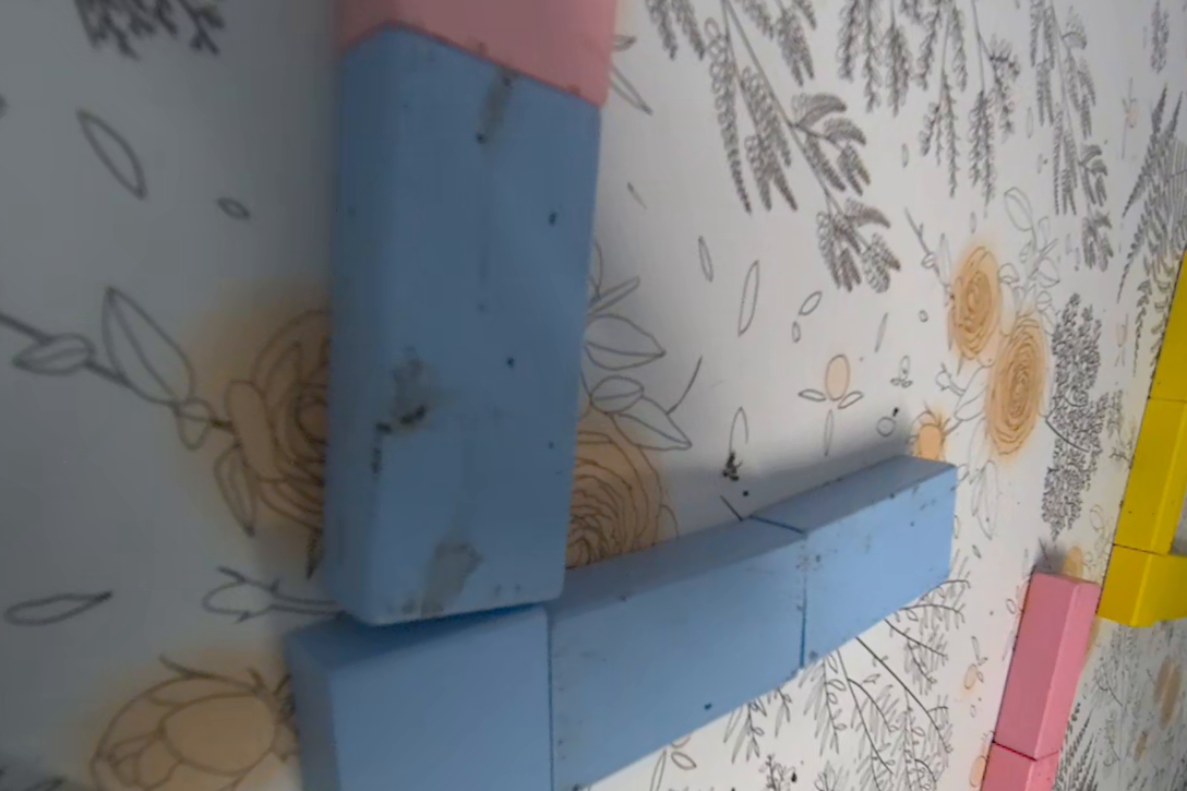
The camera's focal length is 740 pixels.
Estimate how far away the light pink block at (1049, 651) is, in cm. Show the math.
Actual span ~ 5.9 cm
Edges: (1025, 754), (1067, 578)
Span in the image = sqrt((1067 - 1025)**2 + (754 - 578)**2) = 181 px
Distance = focal length * actual span / span in the image = 740 * 5.9 / 181 = 24.1 cm
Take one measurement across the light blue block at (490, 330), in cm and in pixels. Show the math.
Actual span ~ 3.0 cm
Edges: (332, 324), (582, 334)
Span in the image = sqrt((582 - 332)**2 + (334 - 324)**2) = 250 px
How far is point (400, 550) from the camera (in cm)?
8.4
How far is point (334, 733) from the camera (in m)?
0.083
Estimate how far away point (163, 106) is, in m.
0.074
